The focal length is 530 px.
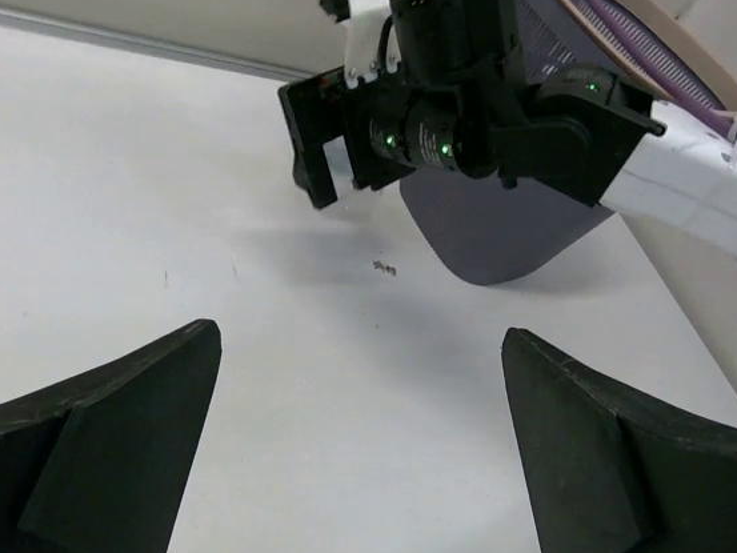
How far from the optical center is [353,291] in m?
0.56

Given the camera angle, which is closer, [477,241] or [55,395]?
[55,395]

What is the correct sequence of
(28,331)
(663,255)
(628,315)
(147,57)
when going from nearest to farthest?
(28,331) → (147,57) → (628,315) → (663,255)

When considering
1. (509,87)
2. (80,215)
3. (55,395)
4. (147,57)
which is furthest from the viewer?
(147,57)

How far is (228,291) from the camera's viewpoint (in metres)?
0.49

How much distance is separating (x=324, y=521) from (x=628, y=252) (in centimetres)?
70.2

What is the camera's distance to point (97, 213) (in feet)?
1.57

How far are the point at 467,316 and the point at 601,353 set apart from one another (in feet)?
0.70

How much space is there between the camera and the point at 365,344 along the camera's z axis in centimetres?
52.6

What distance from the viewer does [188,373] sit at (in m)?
0.13

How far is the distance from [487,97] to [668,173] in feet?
0.36

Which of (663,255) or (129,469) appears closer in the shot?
(129,469)

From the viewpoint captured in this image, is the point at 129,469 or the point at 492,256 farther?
the point at 492,256

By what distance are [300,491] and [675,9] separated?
0.96m

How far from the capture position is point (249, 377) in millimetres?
452

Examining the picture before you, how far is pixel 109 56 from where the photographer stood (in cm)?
59.7

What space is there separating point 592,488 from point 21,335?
1.397 ft

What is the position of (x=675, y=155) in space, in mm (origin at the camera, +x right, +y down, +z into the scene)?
(167, -66, 279)

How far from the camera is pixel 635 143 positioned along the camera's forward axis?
281 mm

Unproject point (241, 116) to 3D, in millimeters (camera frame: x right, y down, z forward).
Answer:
(-154, -194, 638)

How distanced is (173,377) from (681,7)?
105.7 centimetres

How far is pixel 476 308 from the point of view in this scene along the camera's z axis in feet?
2.06

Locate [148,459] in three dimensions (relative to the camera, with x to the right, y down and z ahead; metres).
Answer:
(-0.044, 0.037, 0.106)
